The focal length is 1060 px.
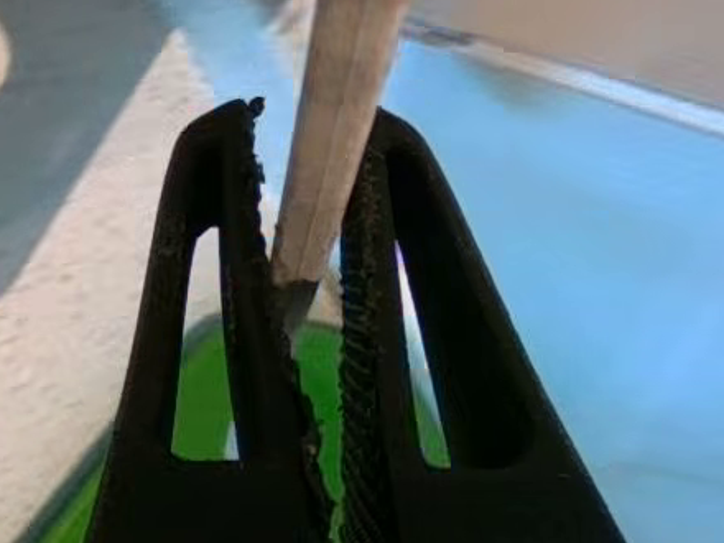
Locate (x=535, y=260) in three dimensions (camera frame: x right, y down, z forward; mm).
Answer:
(47, -4, 312)

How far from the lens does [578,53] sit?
230 millimetres

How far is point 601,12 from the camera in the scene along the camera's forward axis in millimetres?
234

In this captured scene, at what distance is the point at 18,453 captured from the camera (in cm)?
30.9

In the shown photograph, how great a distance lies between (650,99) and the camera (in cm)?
22.0

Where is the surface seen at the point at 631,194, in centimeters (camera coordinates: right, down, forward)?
(5.9, -1.8, 25.3)

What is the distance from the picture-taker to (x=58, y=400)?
1.030 ft

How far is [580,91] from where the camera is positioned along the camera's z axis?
0.754 ft

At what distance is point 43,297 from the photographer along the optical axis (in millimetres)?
293

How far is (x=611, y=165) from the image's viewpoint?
0.808 feet

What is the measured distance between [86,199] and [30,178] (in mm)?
23

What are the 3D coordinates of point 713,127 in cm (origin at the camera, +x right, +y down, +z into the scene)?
(6.6, -2.8, 21.4)

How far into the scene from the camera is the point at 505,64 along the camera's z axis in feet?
0.78
